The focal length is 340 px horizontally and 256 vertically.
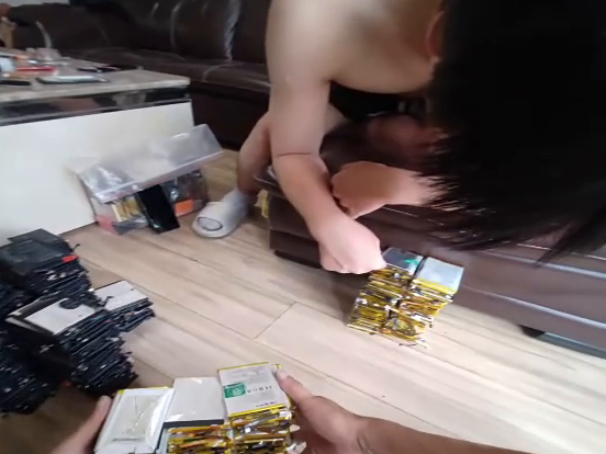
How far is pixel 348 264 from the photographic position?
46.0cm

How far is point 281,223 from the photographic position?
28.69 inches

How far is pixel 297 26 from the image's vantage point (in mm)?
414

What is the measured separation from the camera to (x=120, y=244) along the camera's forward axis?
0.88 meters

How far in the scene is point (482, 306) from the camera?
0.69 meters

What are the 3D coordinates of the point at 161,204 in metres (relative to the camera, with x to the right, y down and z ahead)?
(-0.378, -0.078, 0.928)

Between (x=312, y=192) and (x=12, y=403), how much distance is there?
577 millimetres

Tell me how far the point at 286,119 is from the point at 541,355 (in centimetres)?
71.2

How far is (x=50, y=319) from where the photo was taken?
37.3 centimetres

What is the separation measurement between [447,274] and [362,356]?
0.24 m

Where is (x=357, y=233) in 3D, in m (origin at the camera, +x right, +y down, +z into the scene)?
(0.072, 0.013, 0.456)

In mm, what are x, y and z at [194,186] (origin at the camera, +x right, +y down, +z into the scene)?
(-315, -150, 1025)

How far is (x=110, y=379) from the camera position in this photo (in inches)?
18.12

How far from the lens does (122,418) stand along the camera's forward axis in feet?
1.06

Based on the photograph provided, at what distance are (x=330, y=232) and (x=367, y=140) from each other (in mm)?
344

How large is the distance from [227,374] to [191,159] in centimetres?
73.8

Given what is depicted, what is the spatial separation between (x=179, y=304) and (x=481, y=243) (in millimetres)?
592

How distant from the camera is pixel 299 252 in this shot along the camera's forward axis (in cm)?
78.0
